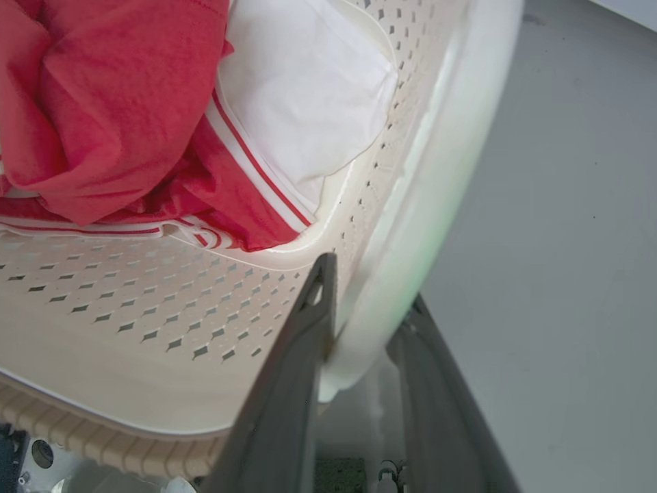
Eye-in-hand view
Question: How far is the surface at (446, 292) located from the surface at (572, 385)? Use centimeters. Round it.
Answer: Around 21 centimeters.

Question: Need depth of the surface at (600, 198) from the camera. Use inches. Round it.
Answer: Around 14 inches.

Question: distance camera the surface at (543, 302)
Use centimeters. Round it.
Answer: Around 38 centimeters.

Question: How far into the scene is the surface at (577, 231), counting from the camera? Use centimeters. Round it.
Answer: Around 36 centimeters.

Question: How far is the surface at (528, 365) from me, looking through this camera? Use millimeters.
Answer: Around 386 millimeters.

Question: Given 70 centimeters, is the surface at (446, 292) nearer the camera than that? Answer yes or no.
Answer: Yes.

